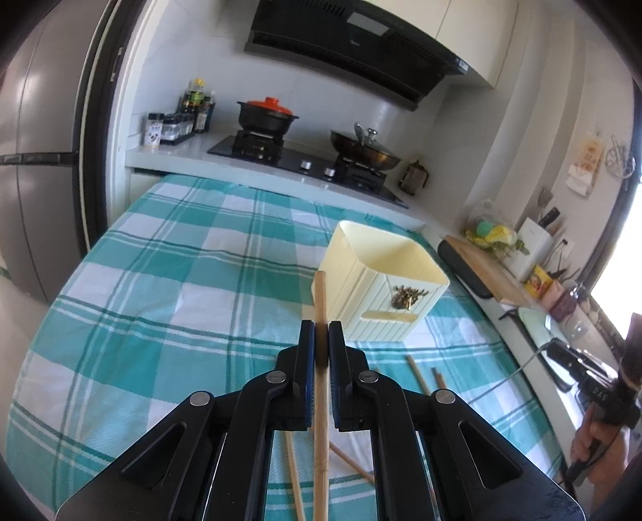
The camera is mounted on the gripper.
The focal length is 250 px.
(1) Identify the one closer to the camera: the bamboo chopstick @ column 319, row 296 or the cream ribbed utensil holder @ column 361, row 292.
Solution: the bamboo chopstick
(2) Which of the spot at pixel column 521, row 300 and the spot at pixel column 407, row 242 is at the greater distance from the camera?
Solution: the spot at pixel column 521, row 300
(3) depth from camera for the spot at pixel column 482, row 234
Solution: 85 centimeters
(4) Compare the depth of the spot at pixel column 391, row 163 and the spot at pixel column 326, row 126. Which is farther?
Solution: the spot at pixel column 326, row 126
(5) From this vantage point, how far off is the spot at pixel column 287, row 71?
Solution: 90 centimeters
(6) Quick one: depth of the spot at pixel column 496, row 208?
Solution: 88 centimeters
